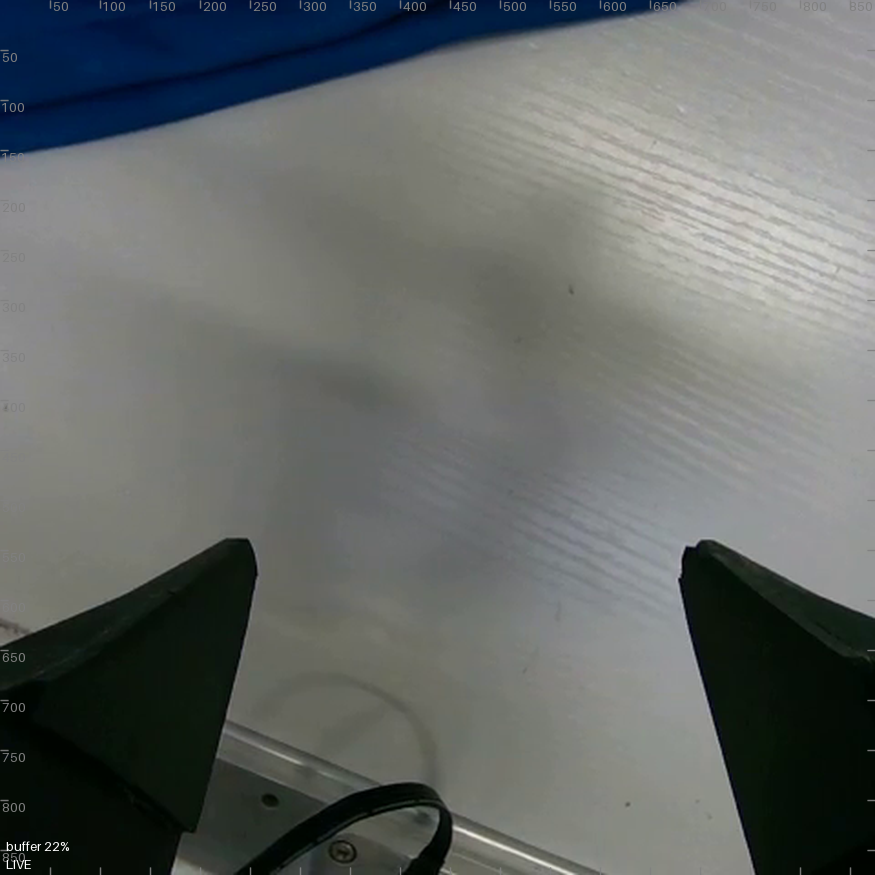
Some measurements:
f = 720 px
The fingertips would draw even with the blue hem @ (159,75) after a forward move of 5 in.
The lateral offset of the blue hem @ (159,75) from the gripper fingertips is 3 in to the left.
